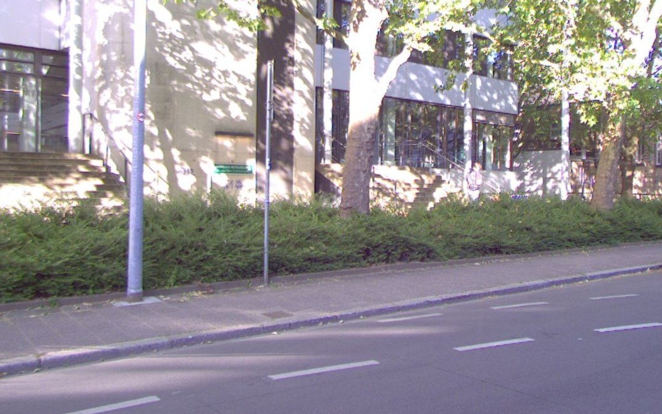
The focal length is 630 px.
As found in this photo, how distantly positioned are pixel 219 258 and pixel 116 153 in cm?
877

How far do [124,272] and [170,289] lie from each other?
62cm

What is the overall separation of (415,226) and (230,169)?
766cm

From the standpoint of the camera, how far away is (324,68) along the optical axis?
21325 mm

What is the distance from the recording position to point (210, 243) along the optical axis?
30.9ft

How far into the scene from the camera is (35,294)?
774 cm

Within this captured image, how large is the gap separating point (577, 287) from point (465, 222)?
10.5 ft

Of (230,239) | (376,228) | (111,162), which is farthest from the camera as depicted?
(111,162)

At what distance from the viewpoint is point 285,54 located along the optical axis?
19.1m

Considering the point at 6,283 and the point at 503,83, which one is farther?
the point at 503,83

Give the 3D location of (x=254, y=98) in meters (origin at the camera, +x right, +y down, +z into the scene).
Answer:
(-2.23, -3.08, 18.46)

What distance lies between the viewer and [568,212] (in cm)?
1582

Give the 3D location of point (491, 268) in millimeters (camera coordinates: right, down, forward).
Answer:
(2967, 1086, 11511)

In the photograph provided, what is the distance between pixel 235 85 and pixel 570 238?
9.97 meters

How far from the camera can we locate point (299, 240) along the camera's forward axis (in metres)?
10.3

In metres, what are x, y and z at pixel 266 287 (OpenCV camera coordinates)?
(-0.91, 1.12, 9.09)

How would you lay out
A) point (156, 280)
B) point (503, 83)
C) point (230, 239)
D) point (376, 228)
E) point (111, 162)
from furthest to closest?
point (503, 83) → point (111, 162) → point (376, 228) → point (230, 239) → point (156, 280)

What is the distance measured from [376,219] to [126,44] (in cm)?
921

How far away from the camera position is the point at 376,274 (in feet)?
34.0

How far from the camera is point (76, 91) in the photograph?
16.4 m

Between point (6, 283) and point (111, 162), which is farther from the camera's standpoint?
point (111, 162)

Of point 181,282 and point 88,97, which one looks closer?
point 181,282

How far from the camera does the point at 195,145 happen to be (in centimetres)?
1746
